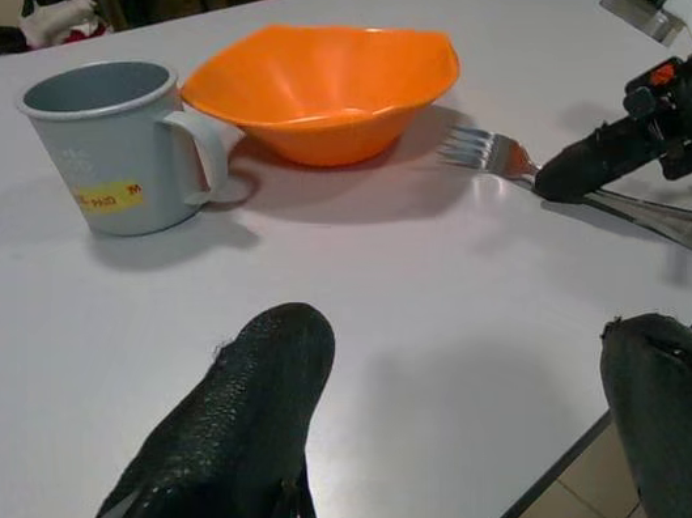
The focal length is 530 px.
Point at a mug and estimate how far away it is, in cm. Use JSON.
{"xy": [106, 144], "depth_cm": 26.3}
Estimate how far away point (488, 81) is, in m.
0.47
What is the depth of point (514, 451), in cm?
20.8
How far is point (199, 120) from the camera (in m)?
0.27
